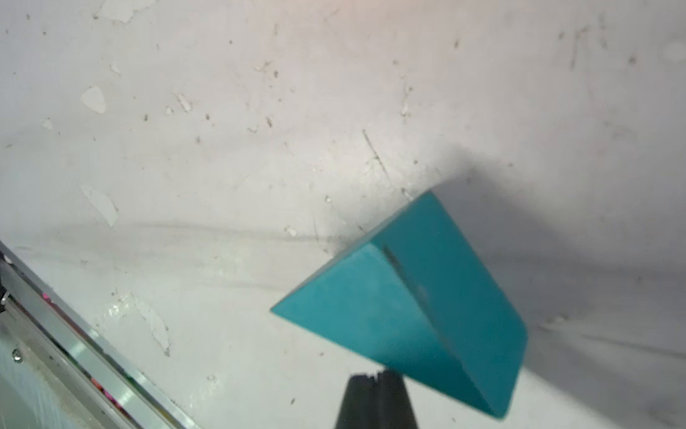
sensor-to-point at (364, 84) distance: 10.8 cm
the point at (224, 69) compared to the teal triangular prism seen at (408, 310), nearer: the teal triangular prism seen at (408, 310)
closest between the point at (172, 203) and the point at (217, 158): the point at (217, 158)
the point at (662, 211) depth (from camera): 8.1 cm
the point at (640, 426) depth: 9.9 cm
